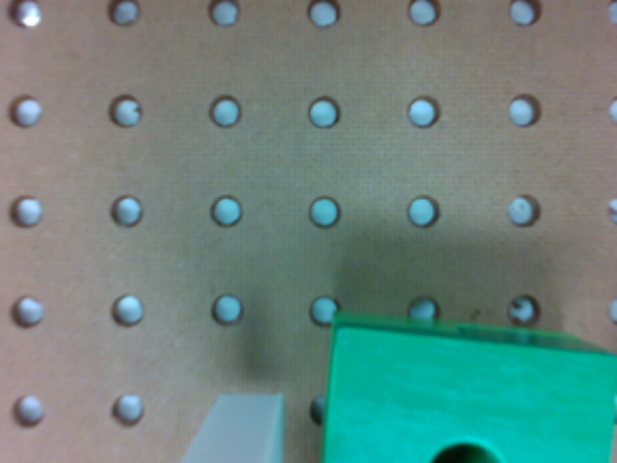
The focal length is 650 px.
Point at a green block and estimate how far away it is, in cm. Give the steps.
Location: (446, 412)
Edge pixels: (325, 407), (613, 432)
Apparent span = √((613 − 325)² + (432 − 407)²) = 289 px
True span ≈ 6.0 cm
Distance = focal length × true span ÷ apparent span = 650 × 6.0 ÷ 289 = 13.5 cm
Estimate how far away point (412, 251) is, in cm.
16.8
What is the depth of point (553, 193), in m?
0.168
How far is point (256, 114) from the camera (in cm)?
16.7
